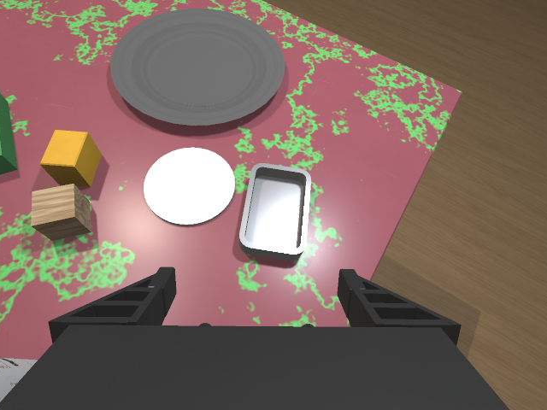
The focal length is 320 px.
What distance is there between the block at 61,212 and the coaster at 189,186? approx. 127 millimetres
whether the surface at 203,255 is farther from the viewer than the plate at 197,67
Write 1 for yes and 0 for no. 0
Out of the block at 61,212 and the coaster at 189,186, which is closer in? the block
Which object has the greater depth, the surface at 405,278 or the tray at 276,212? the surface at 405,278
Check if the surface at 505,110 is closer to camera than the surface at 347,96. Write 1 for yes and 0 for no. 0
